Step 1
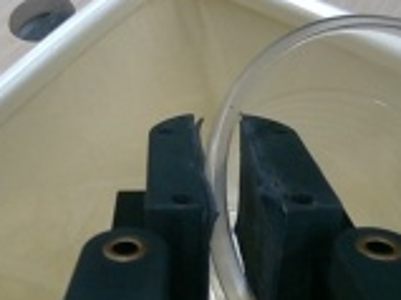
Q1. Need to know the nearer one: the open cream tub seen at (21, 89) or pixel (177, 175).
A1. pixel (177, 175)

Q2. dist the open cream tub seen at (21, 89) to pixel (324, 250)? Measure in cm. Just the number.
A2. 11.8

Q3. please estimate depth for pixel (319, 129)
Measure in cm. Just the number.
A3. 22.0

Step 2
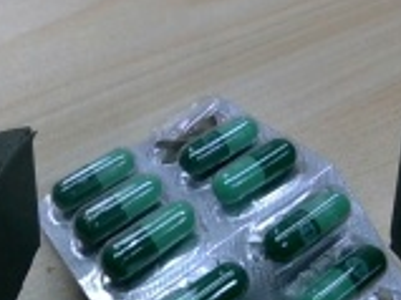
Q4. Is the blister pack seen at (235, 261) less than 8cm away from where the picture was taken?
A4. no

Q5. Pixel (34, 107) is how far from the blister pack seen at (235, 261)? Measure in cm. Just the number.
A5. 7.1

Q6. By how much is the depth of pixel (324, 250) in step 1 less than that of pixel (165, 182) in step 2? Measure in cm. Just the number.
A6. 4.3

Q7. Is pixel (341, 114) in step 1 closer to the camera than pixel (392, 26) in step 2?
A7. no

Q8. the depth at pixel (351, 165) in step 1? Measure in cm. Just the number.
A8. 22.5

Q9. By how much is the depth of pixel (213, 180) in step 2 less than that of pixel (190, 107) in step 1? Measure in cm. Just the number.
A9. 12.8

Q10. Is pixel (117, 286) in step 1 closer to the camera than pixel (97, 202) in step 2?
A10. yes

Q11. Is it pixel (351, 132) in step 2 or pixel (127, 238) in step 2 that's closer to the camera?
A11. pixel (127, 238) in step 2

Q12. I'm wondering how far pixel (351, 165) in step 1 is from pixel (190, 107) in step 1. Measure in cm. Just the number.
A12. 7.4

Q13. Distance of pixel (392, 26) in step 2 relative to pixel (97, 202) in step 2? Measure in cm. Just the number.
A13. 10.5

